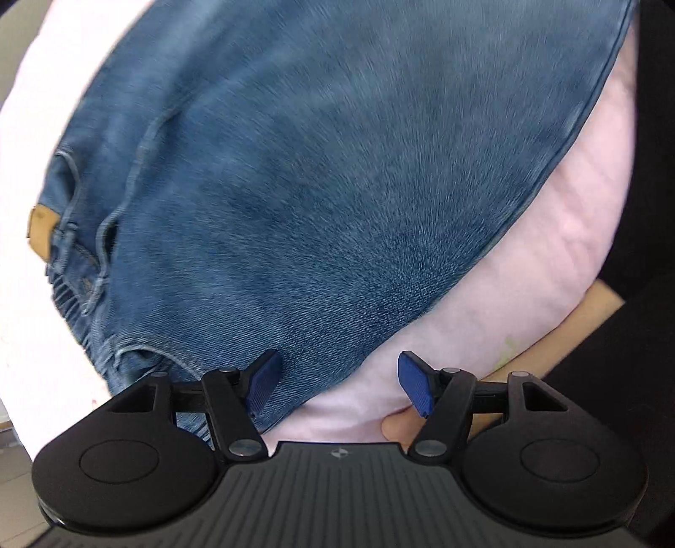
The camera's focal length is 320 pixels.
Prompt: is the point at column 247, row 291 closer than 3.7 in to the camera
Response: no

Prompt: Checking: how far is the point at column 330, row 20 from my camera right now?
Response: The distance from the camera to the point at column 330, row 20 is 5.8 in.

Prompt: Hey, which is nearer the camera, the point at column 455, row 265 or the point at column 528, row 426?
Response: When the point at column 455, row 265 and the point at column 528, row 426 are compared by distance to the camera, the closer is the point at column 528, row 426.

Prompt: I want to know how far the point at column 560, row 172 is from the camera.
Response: The distance from the camera to the point at column 560, row 172 is 5.8 in.

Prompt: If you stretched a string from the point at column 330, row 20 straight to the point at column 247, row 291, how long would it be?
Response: The direct distance between the point at column 330, row 20 and the point at column 247, row 291 works out to 6.8 in.

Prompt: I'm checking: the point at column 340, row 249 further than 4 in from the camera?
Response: yes

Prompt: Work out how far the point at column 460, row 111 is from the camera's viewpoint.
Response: The camera depth at the point at column 460, row 111 is 5.9 in.

